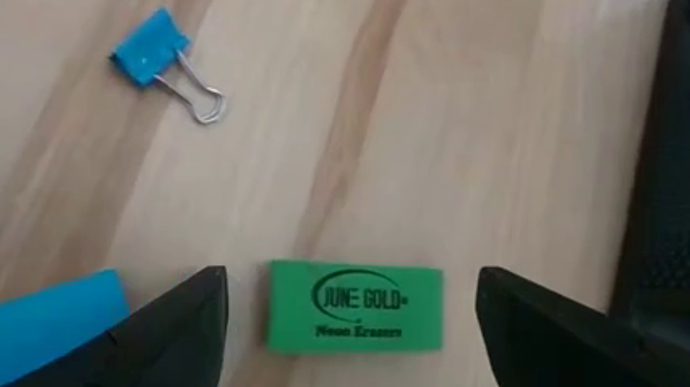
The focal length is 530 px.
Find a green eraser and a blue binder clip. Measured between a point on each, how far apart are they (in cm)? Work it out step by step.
Green eraser: at (357, 308), depth ≈ 11.6 cm
Blue binder clip: at (166, 59), depth ≈ 11.3 cm
Difference across the image ≈ 6.8 cm
Depth difference = 11.6 − 11.3 = 0.3 cm
Total distance = √(difference across the image² + depth difference²) = √(6.8² + 0.3²) = 6.8 cm
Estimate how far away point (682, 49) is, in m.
0.18
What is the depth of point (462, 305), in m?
0.14
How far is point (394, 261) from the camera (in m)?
0.13
